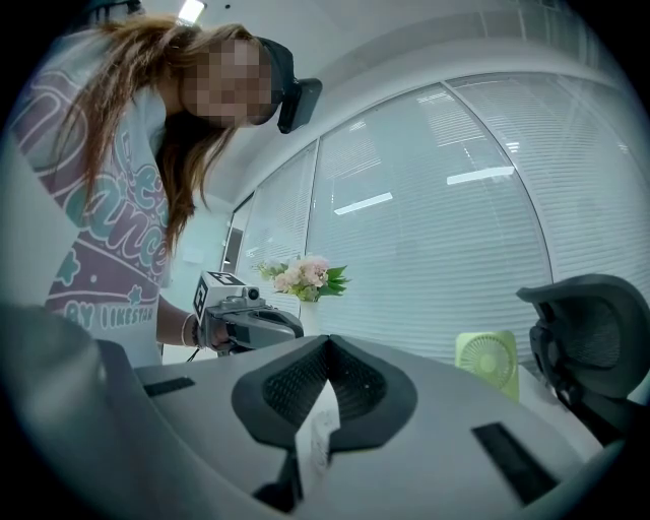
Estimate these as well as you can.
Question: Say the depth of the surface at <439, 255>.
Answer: 0.469m

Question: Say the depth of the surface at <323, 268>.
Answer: 0.391m

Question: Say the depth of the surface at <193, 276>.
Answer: 1.790m

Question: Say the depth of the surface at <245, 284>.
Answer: 0.245m

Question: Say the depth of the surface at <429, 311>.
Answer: 0.453m

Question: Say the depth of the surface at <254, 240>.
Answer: 1.448m

